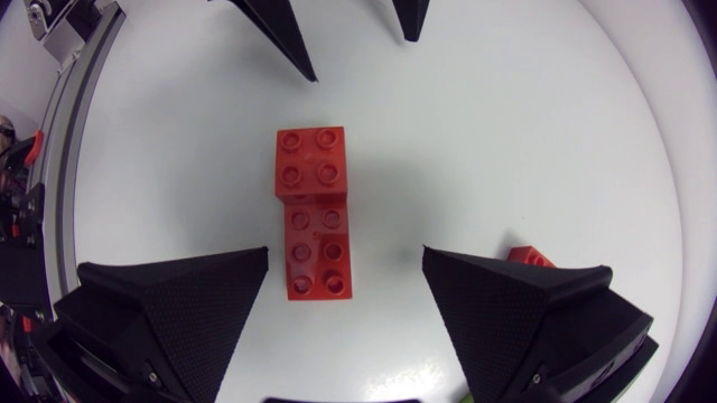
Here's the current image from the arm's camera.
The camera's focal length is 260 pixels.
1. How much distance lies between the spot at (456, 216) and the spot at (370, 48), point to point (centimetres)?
12.7
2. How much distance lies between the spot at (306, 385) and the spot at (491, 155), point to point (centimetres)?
17.5
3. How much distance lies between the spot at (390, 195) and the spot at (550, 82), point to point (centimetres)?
19.8
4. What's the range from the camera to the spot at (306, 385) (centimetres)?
10.7
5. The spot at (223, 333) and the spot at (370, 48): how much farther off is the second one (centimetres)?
9.5
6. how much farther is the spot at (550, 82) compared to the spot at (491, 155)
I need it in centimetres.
2.3
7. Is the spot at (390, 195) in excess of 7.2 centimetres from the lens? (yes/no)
Yes.
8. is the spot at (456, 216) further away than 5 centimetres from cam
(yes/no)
Yes.
